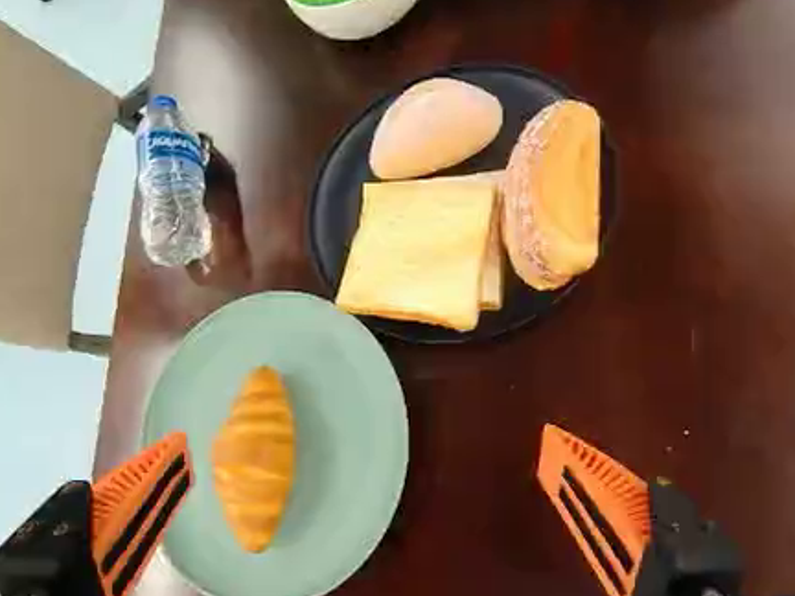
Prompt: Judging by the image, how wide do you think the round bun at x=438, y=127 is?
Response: roughly 7.0 cm

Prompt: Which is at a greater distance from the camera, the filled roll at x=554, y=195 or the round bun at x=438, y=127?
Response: The round bun, it's more distant.

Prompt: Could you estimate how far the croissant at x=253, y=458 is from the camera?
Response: Roughly 34.1 cm.

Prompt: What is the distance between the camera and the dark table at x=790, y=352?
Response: The dark table at x=790, y=352 sits about 27.6 cm away.

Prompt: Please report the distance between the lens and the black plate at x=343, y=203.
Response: The black plate at x=343, y=203 sits about 40.9 cm away.

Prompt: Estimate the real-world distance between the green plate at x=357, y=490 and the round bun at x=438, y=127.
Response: It comes to 29.0 cm.

